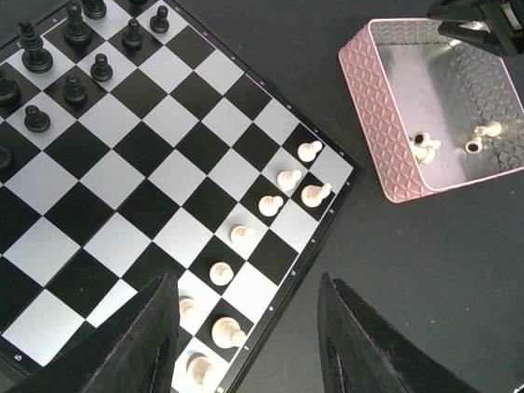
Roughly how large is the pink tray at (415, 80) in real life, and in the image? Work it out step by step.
True size ≈ 18.4 cm
Edge pixels: (410, 19), (467, 185)
Apparent size = √((467 − 410)² + (185 − 19)²) = 176 px
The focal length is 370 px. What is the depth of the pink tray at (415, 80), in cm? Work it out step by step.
Distance = focal length × true size ÷ apparent size = 370 × 18.4 ÷ 176 = 38.7 cm
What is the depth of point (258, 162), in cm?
29.9
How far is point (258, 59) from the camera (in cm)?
34.6
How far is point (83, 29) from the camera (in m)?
0.27
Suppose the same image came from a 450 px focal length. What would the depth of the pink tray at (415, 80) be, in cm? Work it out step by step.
Distance = focal length × true size ÷ apparent size = 450 × 18.4 ÷ 176 = 47.0 cm
